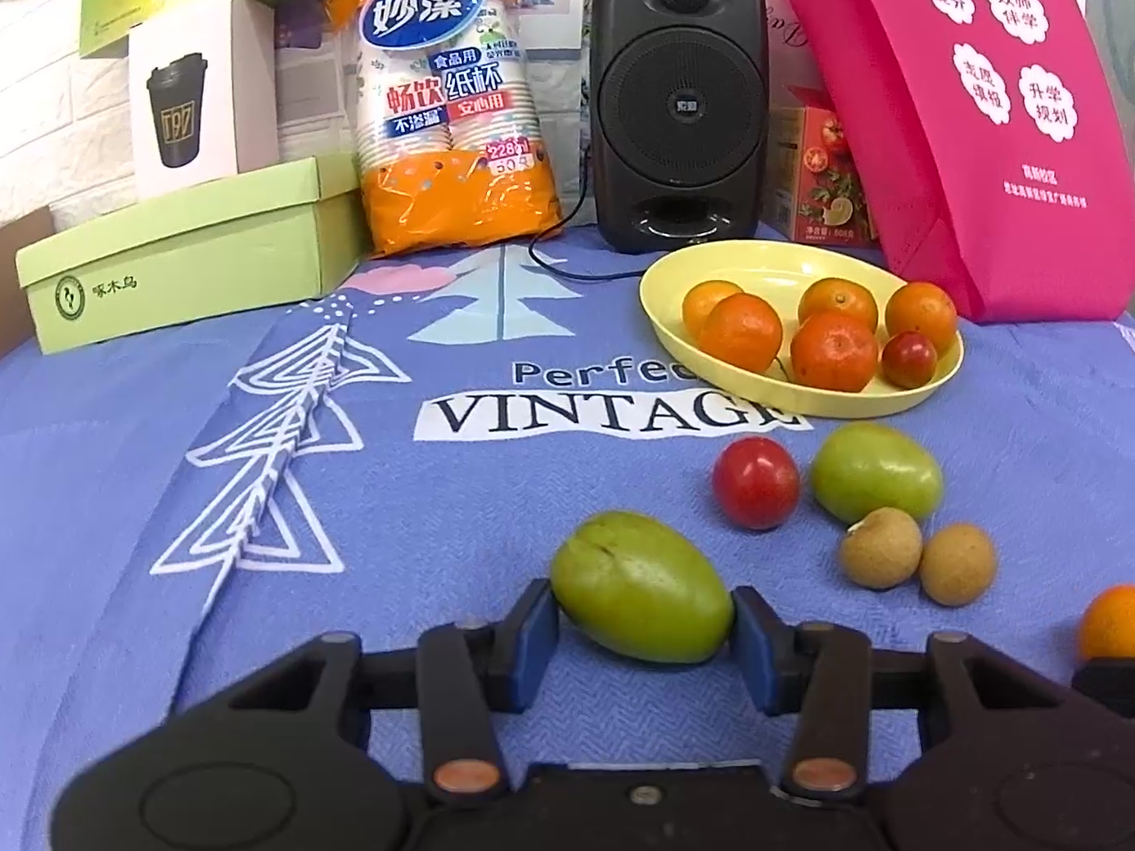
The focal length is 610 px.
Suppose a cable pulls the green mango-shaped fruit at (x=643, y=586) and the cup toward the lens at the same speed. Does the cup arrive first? no
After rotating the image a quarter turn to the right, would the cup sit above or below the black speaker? above
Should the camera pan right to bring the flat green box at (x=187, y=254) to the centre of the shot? no
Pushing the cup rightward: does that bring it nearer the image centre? yes
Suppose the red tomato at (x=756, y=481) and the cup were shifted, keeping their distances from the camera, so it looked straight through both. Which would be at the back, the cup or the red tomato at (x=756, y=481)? the cup
